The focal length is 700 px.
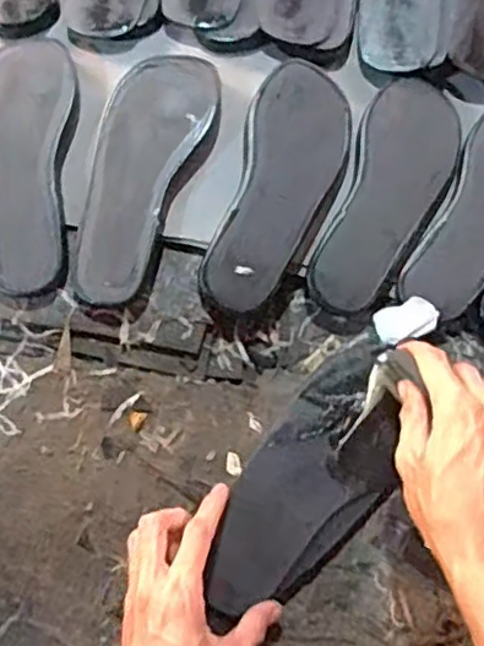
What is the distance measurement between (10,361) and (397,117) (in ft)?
1.33

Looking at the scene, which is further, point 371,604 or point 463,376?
point 371,604

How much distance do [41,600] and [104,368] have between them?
7.36 inches

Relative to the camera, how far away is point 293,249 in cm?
58.4

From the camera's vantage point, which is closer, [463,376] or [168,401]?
[463,376]

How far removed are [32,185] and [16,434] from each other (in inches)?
8.16

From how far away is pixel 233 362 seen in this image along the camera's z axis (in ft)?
1.97

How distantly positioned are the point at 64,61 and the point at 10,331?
0.24 m

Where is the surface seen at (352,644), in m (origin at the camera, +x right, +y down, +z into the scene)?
(0.085, 0.247, 0.569)

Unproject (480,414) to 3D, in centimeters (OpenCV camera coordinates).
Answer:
(15.4, 5.8, 46.4)

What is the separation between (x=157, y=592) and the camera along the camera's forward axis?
475mm

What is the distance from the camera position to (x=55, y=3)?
2.028 feet

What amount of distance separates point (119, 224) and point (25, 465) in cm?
21.1

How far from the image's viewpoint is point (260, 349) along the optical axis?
60.9cm

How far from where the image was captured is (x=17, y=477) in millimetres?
577

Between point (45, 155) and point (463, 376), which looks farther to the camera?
point (45, 155)

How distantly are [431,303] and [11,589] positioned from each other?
0.41m

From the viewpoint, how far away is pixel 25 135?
0.58m

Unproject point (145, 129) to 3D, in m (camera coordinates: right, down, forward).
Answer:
(-0.083, -0.165, 0.579)

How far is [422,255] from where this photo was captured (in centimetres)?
60.3

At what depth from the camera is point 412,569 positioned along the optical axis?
1.881 ft
